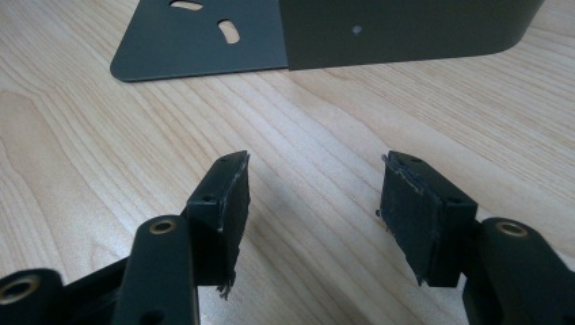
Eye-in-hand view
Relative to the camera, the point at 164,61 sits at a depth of 164 millimeters.
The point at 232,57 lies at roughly 158 millimeters from the camera.
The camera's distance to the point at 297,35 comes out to 132 millimeters.
